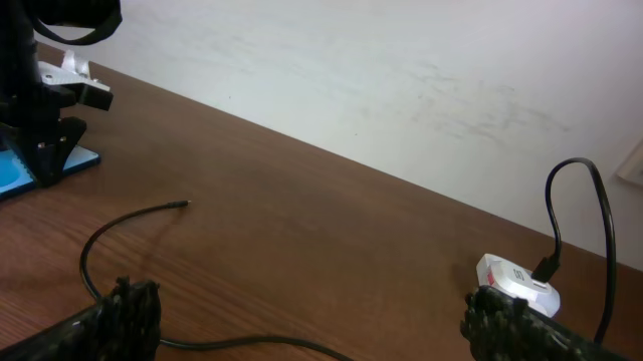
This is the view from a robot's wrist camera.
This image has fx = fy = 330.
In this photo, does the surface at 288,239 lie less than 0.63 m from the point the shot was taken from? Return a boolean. true
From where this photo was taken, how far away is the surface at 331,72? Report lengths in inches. 23.1 in, roughly.
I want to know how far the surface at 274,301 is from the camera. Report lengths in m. It's roughly 0.301 m from the lens.
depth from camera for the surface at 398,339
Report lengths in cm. It's about 30.2 cm away.
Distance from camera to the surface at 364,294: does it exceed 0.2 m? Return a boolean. true
